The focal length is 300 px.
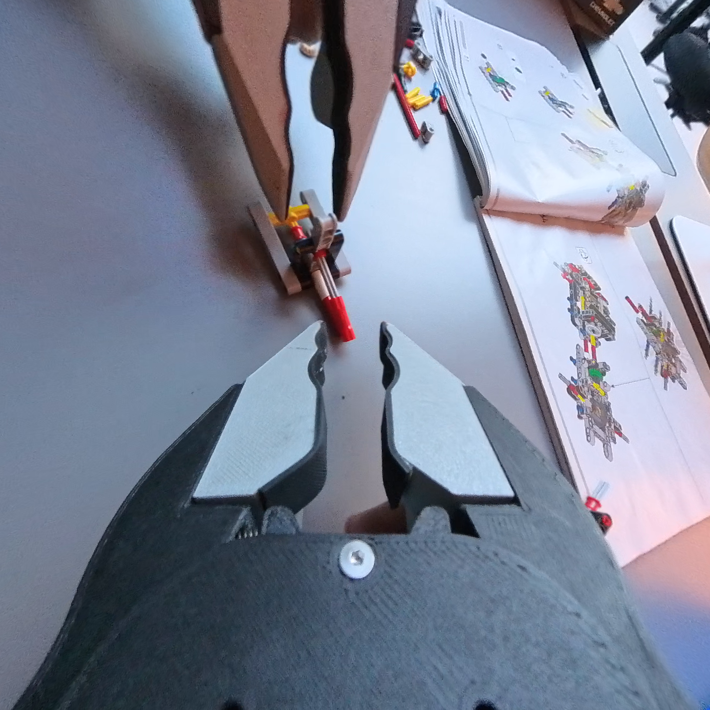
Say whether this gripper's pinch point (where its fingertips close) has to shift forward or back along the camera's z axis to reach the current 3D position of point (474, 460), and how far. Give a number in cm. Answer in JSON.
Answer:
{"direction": "back", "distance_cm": 8.1}

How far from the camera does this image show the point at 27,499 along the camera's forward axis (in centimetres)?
10.9

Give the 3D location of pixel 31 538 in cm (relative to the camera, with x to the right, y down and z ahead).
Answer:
(-11.5, 6.6, 10.6)

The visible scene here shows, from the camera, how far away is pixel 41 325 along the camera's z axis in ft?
0.411

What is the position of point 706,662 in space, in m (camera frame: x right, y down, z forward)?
(0.221, 0.194, 0.188)

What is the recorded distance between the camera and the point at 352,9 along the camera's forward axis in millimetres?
115

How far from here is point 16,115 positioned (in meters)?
0.146

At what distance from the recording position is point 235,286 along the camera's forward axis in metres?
0.158

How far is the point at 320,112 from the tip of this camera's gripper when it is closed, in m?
0.120

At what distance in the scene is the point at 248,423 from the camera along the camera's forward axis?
8.0cm

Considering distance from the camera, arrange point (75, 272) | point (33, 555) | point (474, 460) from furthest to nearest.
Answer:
1. point (75, 272)
2. point (33, 555)
3. point (474, 460)

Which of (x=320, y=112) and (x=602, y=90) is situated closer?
(x=320, y=112)

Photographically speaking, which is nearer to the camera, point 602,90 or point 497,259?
point 497,259

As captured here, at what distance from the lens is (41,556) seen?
0.348 feet

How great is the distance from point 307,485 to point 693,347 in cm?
40.5

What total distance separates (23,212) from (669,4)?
235.91 inches

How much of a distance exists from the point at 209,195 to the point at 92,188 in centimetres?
5.3

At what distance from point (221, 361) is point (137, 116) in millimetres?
150

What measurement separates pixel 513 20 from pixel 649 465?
51.2cm

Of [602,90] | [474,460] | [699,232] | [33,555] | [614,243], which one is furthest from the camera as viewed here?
[602,90]

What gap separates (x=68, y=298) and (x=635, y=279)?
1.381 ft

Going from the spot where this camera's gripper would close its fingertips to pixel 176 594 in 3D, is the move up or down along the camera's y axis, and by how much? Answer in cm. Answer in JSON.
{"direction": "down", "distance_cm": 5.1}

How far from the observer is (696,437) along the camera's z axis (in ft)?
0.797

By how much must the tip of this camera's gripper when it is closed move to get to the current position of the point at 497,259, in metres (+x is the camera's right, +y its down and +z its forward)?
(0.108, -0.058, 0.073)

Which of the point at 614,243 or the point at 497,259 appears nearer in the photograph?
the point at 497,259

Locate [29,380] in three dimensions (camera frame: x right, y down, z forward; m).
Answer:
(-0.130, 0.010, 0.119)

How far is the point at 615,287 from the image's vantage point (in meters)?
0.266
